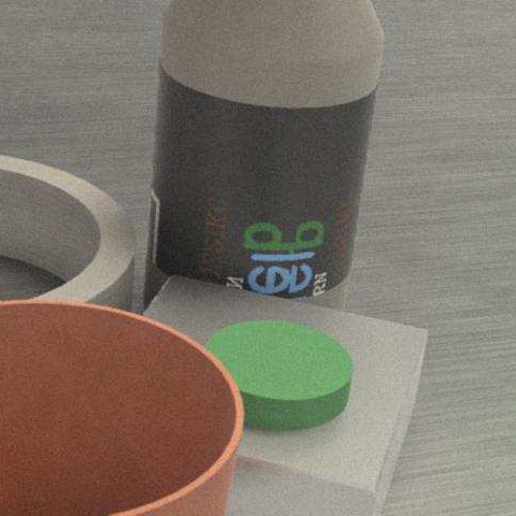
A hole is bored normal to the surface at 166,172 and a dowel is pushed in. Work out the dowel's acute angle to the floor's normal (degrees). around 90°
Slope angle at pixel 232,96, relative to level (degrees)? around 89°
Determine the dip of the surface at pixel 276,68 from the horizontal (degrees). around 90°
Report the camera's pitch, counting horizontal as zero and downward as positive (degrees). around 27°
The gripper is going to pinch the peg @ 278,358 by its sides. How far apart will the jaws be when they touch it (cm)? around 3 cm
